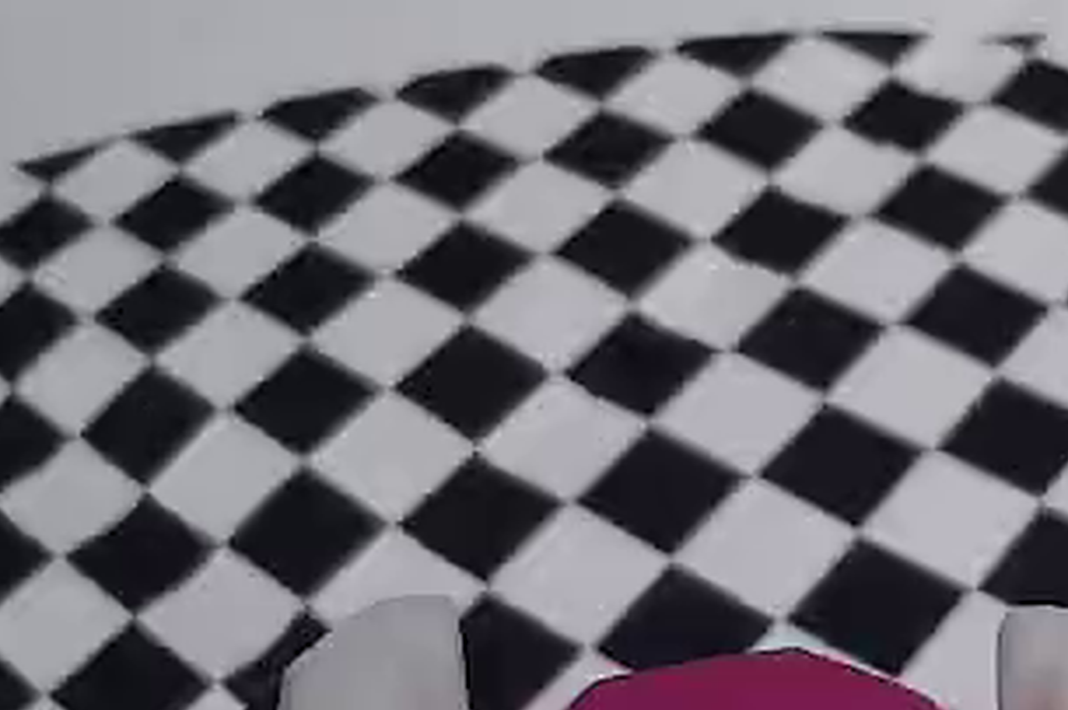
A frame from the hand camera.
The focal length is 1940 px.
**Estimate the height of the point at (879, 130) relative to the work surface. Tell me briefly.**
Its height is 0.0 centimetres.

